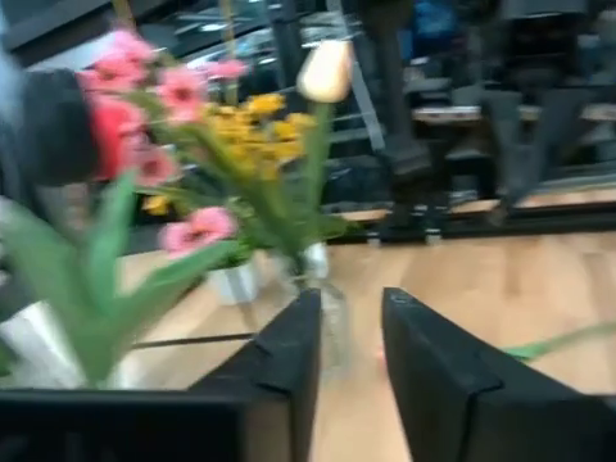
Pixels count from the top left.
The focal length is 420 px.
In camera coordinates, pixel (593, 280) has a depth of 50.7 centimetres.
distance from pixel (593, 280) to pixel (471, 288) is roughly 14.1 centimetres
Looking through the camera, pixel (377, 425) is about 37.7 centimetres away.
The range from the camera to pixel (55, 394) is 3.6 centimetres.
The z-distance from the camera to pixel (575, 254) is 57.1 centimetres.
Measured from the camera, the closer of pixel (195, 266) and pixel (471, 288) is pixel (195, 266).
The distance between the camera and pixel (270, 189) comes out to 38.5 centimetres.
The direct distance between pixel (55, 394) and pixel (575, 254) works out to 66.3 centimetres.
